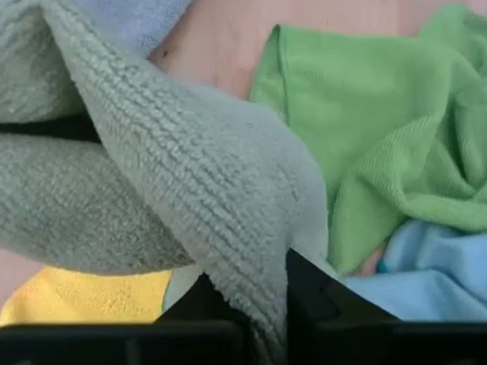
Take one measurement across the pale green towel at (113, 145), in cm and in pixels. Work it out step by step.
True size ≈ 5.1 cm
Endpoints: (59, 265), (150, 64)
Apparent size = √((150 - 59)² + (265 - 64)²) = 221 px
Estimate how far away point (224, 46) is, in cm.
29.6
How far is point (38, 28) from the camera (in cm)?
6.8
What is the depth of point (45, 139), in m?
0.082
